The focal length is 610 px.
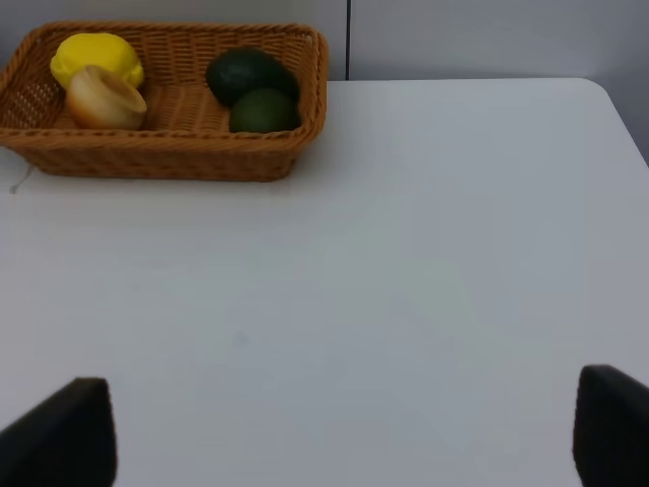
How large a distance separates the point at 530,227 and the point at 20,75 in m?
0.488

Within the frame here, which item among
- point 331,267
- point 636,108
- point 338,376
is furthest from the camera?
point 636,108

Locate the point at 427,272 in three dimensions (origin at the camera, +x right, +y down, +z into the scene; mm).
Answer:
(84, 20, 489)

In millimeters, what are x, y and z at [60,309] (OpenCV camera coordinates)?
(-199, 47, 468)

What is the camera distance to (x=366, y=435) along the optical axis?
1.297 feet

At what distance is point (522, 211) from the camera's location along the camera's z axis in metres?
0.536

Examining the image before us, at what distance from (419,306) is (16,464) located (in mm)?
396

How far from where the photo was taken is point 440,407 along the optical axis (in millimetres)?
409

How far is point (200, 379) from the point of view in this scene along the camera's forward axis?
0.425 metres

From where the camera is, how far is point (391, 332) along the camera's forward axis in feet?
1.476

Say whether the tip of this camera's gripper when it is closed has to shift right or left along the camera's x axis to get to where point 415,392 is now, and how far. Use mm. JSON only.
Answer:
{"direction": "right", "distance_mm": 58}

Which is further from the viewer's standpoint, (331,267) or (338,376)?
(331,267)

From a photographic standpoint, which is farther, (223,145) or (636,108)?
(636,108)

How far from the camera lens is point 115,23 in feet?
2.064

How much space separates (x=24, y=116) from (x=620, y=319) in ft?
1.780

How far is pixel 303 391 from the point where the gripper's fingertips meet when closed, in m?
0.306

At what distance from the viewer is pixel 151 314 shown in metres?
0.464

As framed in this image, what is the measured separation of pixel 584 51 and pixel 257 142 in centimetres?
40.2

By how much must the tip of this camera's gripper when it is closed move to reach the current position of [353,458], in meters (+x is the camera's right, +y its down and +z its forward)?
(0.015, 0.101, 0.266)

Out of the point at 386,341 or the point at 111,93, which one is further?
the point at 111,93

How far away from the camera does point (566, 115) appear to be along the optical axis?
0.631 meters

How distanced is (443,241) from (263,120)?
187 millimetres

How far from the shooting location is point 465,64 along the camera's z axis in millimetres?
693

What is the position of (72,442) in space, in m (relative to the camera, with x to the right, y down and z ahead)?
(-0.041, 0.032, 0.102)

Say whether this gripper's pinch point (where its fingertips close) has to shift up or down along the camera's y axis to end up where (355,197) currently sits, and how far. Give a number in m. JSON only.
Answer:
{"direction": "up", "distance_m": 0.076}

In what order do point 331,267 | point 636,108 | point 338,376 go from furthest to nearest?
point 636,108 → point 331,267 → point 338,376

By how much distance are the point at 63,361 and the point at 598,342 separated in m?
0.382
